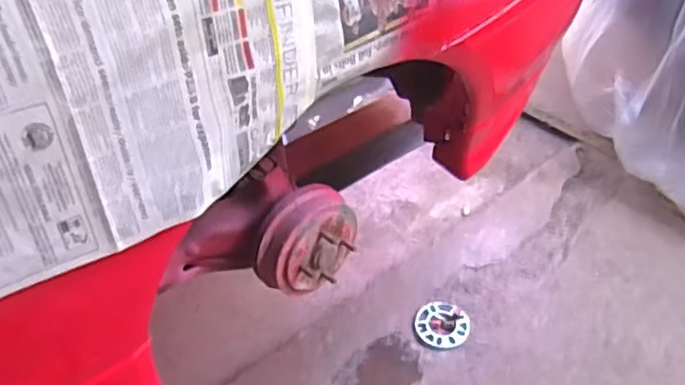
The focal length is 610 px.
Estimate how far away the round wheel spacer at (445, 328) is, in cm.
172.6
